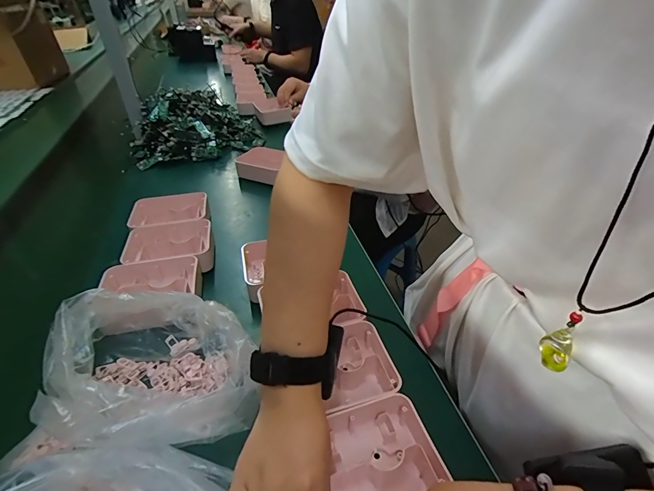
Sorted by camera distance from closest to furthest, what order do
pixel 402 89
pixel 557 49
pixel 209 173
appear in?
pixel 557 49
pixel 402 89
pixel 209 173

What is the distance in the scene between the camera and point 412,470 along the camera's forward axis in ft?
1.103

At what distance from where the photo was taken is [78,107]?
1381 mm

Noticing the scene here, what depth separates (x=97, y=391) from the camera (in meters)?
0.313

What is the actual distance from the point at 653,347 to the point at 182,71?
1.875 meters

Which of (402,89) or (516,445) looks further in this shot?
(516,445)

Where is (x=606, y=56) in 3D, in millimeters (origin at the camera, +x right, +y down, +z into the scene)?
(111, -75, 142)

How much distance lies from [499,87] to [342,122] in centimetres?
10.6

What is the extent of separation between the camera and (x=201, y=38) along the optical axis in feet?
5.662

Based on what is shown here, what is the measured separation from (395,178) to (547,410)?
0.757ft

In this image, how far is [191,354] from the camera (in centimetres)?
41.4

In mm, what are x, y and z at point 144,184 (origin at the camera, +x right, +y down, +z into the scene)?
(-415, -138, 811)

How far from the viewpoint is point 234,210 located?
0.709 m

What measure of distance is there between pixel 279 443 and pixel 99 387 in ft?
0.569

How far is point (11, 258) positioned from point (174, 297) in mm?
425

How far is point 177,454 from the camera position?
12.35 inches

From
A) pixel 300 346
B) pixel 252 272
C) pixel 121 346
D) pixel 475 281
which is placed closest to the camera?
pixel 300 346

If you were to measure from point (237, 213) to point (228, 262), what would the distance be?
0.150 m

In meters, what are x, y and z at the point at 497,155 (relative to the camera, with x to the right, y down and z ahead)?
(0.095, -0.050, 0.199)

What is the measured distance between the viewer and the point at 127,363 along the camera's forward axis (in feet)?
1.357

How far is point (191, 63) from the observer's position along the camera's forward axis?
1.670 metres

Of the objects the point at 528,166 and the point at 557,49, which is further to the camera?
the point at 528,166
